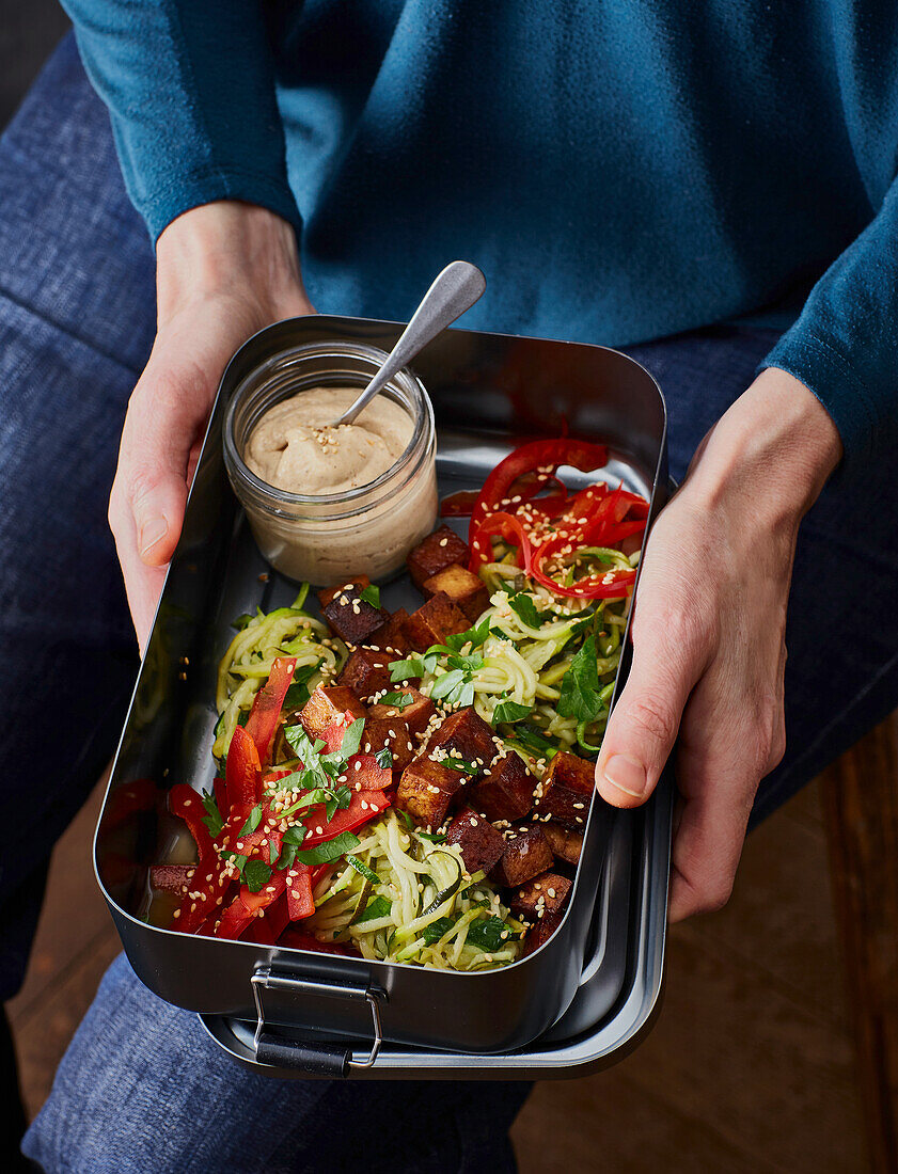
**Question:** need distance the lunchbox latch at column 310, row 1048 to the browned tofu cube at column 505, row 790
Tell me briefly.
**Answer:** Just about 4 inches.

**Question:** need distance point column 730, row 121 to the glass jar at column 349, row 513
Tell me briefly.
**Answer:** Just about 7 inches.

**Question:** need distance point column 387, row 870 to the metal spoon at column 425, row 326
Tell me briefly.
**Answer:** Just about 7 inches.

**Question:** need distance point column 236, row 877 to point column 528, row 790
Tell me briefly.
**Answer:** Just about 3 inches.

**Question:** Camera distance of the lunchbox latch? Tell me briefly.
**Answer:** 18 inches or so.

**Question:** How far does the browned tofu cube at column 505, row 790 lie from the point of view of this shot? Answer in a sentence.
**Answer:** The browned tofu cube at column 505, row 790 sits about 18 inches away.

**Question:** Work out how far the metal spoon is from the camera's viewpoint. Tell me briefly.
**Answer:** About 20 inches from the camera.

